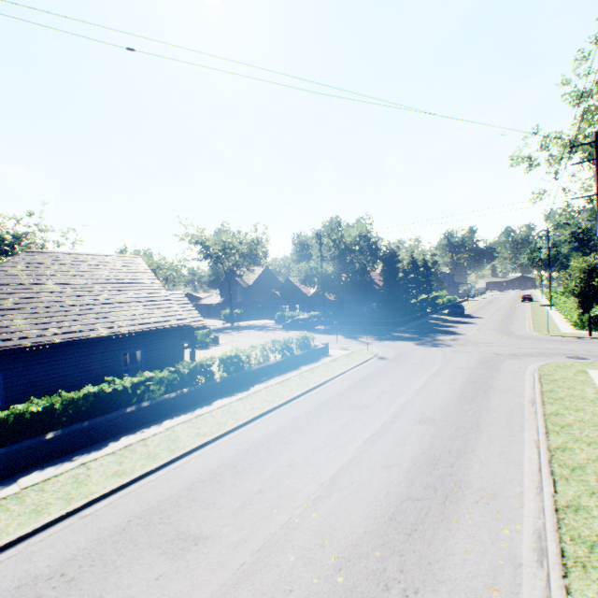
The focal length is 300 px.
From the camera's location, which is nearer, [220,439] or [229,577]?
[229,577]

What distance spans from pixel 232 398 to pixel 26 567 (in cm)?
857

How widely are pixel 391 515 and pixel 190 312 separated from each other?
48.8 feet

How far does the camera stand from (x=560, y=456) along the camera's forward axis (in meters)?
7.91

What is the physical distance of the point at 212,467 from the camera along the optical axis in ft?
28.1

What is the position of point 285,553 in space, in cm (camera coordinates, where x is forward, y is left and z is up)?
(557, 25, -475)

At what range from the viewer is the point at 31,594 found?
508 centimetres

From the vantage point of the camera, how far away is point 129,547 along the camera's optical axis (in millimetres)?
5945

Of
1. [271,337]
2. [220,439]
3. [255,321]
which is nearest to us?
[220,439]

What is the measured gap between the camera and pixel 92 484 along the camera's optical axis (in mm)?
7918

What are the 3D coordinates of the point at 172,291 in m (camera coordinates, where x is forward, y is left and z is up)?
(18.75, 7.94, 0.44)

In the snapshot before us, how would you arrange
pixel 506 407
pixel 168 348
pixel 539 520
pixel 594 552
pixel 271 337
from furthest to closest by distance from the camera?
1. pixel 271 337
2. pixel 168 348
3. pixel 506 407
4. pixel 539 520
5. pixel 594 552

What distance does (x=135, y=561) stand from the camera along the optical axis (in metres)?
5.61

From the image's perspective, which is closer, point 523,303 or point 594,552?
point 594,552

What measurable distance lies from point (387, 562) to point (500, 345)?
71.1 ft

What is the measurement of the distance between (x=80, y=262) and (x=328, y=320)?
97.5ft

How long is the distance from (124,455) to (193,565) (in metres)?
5.24

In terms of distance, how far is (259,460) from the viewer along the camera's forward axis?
28.8 feet

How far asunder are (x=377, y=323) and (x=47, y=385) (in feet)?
104

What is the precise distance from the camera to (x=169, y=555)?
569 centimetres

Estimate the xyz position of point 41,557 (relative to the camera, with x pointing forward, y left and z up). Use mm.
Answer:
(5840, 5028, -5046)

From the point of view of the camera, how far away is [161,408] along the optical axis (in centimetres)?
1228

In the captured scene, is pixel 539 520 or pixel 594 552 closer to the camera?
pixel 594 552
